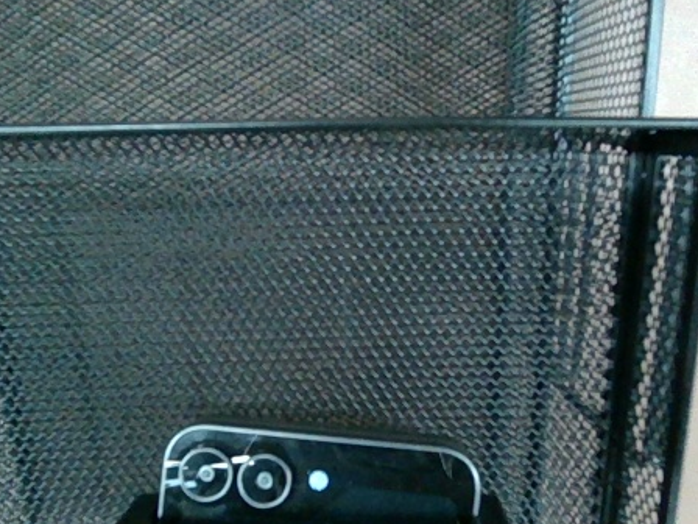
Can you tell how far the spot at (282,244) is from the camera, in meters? 0.274 m
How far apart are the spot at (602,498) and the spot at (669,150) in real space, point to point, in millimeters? 96 mm
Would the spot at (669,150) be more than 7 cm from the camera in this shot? yep
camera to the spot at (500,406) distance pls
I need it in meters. 0.286 m
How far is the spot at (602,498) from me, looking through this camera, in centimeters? 16.3 cm
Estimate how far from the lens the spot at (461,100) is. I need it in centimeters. 26.4 cm
